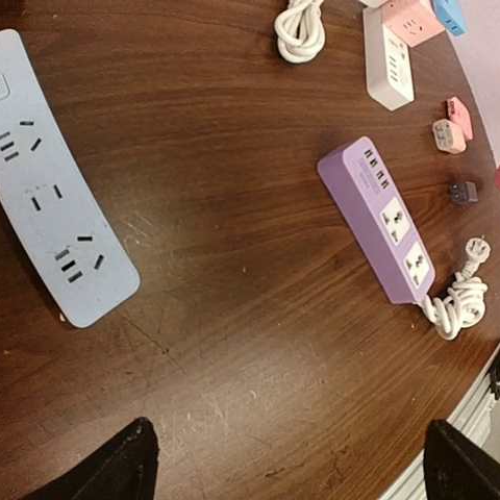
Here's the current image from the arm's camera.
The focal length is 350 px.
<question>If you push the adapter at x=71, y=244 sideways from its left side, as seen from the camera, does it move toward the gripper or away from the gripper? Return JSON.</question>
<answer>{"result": "toward the gripper"}</answer>
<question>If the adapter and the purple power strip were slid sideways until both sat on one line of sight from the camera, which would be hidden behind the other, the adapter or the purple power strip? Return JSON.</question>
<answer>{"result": "the purple power strip"}</answer>
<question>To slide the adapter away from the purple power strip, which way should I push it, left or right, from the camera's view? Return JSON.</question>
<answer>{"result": "left"}</answer>
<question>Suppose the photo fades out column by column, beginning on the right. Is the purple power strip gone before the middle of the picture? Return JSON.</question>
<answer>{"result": "yes"}</answer>
